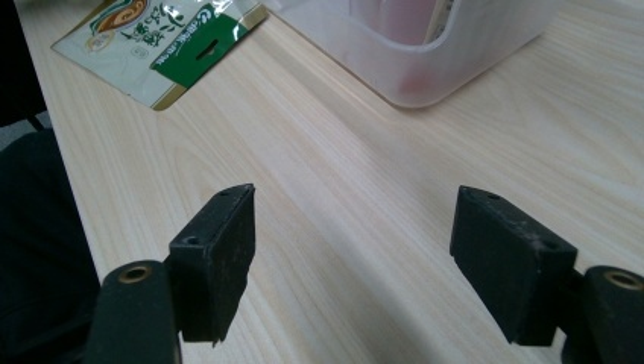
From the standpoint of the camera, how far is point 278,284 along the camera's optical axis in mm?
156

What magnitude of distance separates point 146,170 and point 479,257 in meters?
0.197

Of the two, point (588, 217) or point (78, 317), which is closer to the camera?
point (588, 217)

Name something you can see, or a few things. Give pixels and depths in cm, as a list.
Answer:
- pouch (160, 38): 27.8 cm

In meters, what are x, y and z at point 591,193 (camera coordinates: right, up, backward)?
(0.129, -0.006, -0.157)

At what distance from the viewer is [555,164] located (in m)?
0.168

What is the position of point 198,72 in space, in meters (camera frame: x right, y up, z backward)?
(-0.094, 0.084, -0.252)

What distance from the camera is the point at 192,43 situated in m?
0.264

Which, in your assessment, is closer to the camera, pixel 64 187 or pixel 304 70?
pixel 304 70

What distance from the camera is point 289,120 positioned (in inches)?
8.40

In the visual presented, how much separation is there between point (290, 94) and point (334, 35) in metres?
0.048

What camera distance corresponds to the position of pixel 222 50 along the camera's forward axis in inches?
10.23

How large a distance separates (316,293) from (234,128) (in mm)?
122

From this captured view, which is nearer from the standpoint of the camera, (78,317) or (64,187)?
(78,317)

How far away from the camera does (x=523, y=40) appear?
20.7cm

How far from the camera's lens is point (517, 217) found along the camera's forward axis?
0.077 meters

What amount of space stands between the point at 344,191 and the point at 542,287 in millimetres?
118

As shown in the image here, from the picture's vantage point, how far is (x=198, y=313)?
0.226 feet
